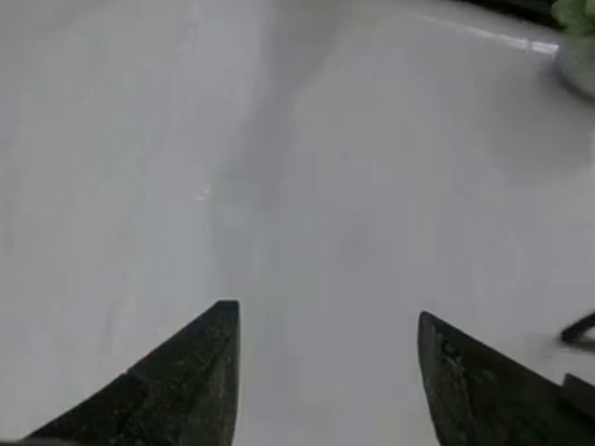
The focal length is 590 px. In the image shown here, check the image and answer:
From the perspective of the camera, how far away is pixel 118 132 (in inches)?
16.47

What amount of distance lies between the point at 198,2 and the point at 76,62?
0.150 m

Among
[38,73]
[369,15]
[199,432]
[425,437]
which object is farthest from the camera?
[369,15]

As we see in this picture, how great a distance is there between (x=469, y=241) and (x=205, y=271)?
21.3 cm

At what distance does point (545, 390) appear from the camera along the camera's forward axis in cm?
7.3

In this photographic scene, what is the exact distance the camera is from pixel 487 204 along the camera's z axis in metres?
0.497

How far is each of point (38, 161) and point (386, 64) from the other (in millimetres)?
344

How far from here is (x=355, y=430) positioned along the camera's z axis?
0.339 m

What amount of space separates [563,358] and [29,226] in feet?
1.210

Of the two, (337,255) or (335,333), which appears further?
(337,255)

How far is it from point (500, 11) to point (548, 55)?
81 millimetres

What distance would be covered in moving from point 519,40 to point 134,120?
0.478 metres

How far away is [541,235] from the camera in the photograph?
49.4cm

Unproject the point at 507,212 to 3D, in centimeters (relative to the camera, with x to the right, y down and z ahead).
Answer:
(17.3, -0.9, 49.8)

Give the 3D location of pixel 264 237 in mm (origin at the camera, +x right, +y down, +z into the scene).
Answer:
(-23, 10, 403)

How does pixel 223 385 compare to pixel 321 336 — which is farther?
pixel 321 336

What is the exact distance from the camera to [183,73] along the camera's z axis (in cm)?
48.0

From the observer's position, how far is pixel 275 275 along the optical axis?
38.7 centimetres

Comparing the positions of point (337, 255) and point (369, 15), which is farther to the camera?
point (369, 15)

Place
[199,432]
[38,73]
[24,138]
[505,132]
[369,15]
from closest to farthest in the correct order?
[199,432] → [24,138] → [38,73] → [505,132] → [369,15]

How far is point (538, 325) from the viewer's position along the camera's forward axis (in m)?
0.432

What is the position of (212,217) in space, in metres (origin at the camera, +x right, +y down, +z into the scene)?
(-0.058, -0.004, 0.398)

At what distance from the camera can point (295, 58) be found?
1.762 ft
